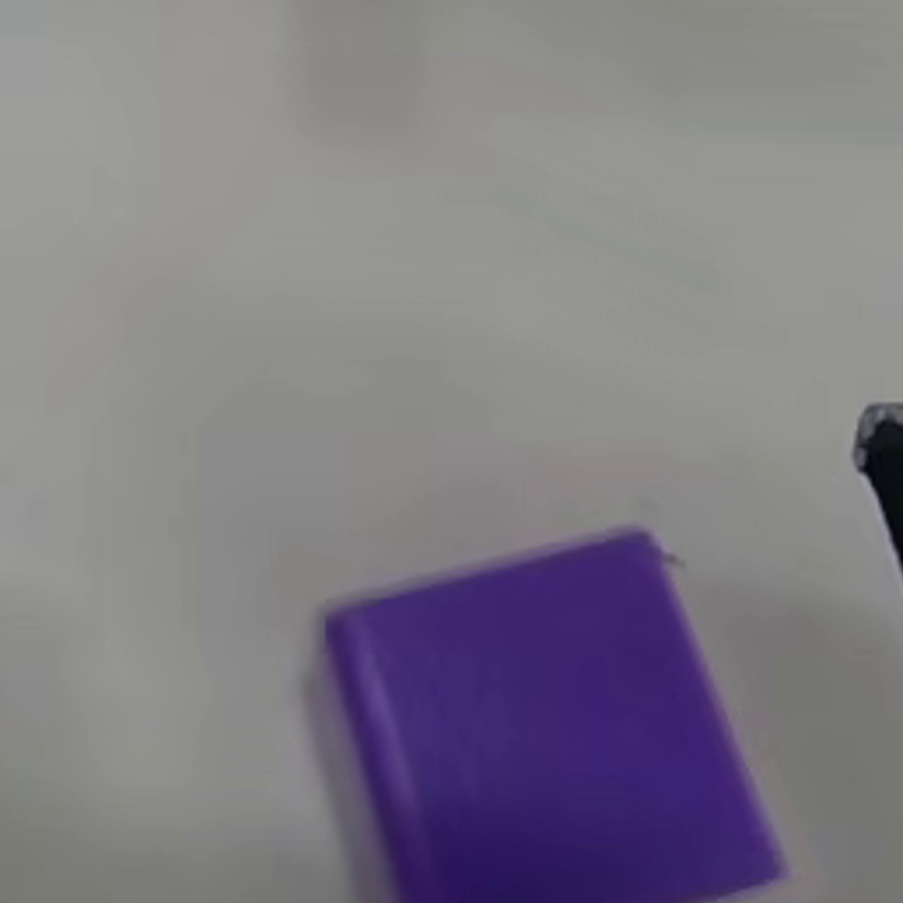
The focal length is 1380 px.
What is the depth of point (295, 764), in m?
0.115
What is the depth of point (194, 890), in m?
0.110
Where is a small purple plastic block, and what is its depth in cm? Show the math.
Location: (561, 796)
Edge pixels: (370, 801), (712, 696)
Size in the image = √((712 − 370)² + (801 − 696)²) = 358 px
Real size ≈ 2.7 cm
Distance = focal length × real size ÷ size in the image = 1380 × 2.7 ÷ 358 = 10.4 cm
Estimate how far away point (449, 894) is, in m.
0.100
